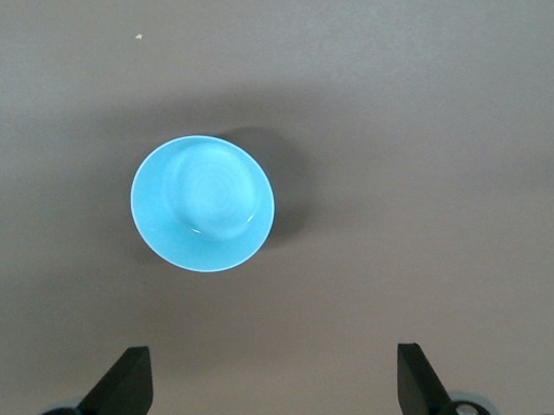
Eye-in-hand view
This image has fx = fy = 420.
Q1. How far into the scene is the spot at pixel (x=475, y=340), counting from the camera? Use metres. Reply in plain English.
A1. The scene depth at the spot at pixel (x=475, y=340) is 0.434 metres.

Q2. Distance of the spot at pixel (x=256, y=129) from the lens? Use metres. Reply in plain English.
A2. Relative to the camera, the spot at pixel (x=256, y=129) sits at a depth of 0.379 metres.

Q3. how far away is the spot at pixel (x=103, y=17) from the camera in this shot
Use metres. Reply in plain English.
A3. From where the picture was taken, the spot at pixel (x=103, y=17) is about 0.357 metres away.

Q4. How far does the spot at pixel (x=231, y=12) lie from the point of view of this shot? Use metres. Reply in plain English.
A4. Looking through the camera, the spot at pixel (x=231, y=12) is about 0.349 metres away.

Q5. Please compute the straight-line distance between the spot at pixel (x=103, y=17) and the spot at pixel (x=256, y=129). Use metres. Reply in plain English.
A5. The vector from the spot at pixel (x=103, y=17) to the spot at pixel (x=256, y=129) has a length of 0.158 metres.

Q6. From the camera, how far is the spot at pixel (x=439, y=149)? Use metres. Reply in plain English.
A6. Seen from the camera, the spot at pixel (x=439, y=149) lies at a depth of 0.374 metres.

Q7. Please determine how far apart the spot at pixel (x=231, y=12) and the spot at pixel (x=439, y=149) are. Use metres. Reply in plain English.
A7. The 3D distance between the spot at pixel (x=231, y=12) and the spot at pixel (x=439, y=149) comes to 0.219 metres.

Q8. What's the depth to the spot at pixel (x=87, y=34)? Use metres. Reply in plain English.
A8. The estimated depth of the spot at pixel (x=87, y=34) from the camera is 0.362 metres.

